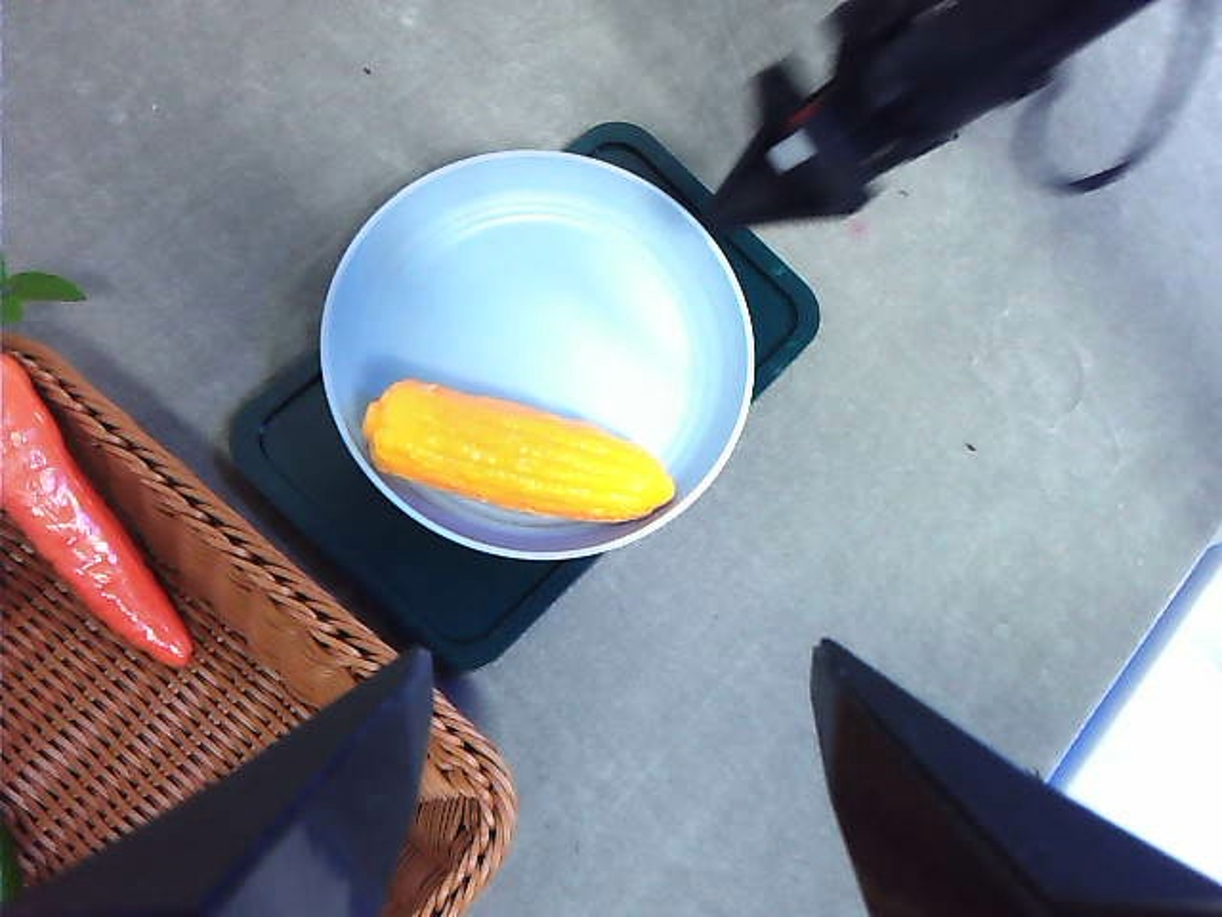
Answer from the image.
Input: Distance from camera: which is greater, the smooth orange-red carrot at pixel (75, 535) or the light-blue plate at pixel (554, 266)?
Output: The light-blue plate.
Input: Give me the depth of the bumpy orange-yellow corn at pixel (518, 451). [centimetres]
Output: Around 38.3 cm.
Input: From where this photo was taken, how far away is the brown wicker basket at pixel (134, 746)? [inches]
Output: Around 14.0 in.
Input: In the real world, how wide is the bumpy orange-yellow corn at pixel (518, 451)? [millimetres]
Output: Around 48 mm.
